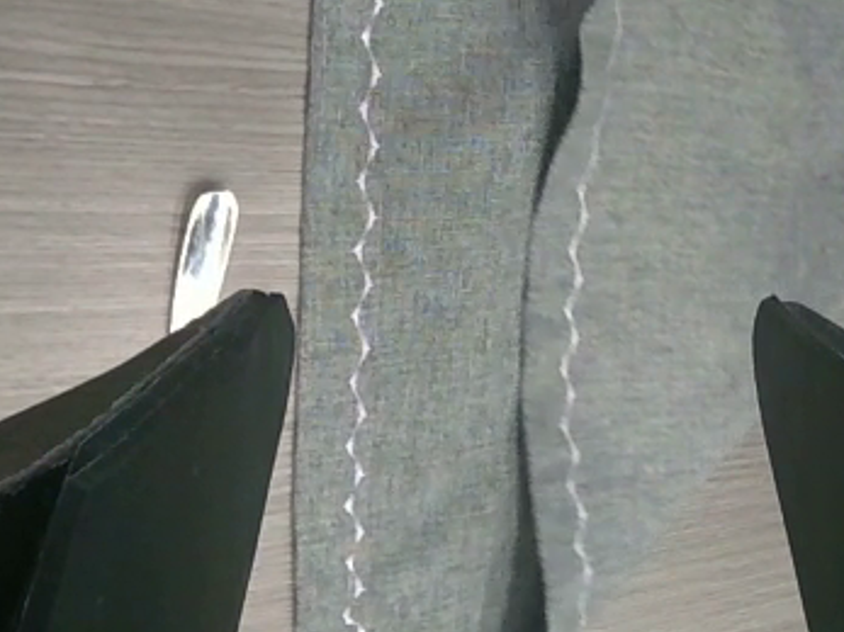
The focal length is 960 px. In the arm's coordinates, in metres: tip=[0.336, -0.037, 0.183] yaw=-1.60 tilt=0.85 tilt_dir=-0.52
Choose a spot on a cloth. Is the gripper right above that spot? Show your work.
Cloth: at (633, 93)
Spot straight below the gripper: (264, 184)
Gap right in the image ≈ 0.137 m
Gap up in the image ≈ 0.026 m
Image right, in the arm's axes = (cos(yaw), sin(yaw)) = (cos(-1.60), sin(-1.60)) = (-0.029, -1.000)
Image up, in the arm's axes = (-sin(yaw), cos(yaw)) = (1.000, -0.029)
Move = gap right × image right + gap up × image up = 0.137 × (-0.029, -1.000) + 0.026 × (1.000, -0.029) = (0.022, -0.138) m
Goal = tip + move = (0.336, -0.037) + (0.022, -0.138) = (0.358, -0.175) m
Length of the move = √(0.022² + (-0.138)²) = 0.140 m
Lined up (within 0.02 m)? 0.140 ≥ 0.02, so no
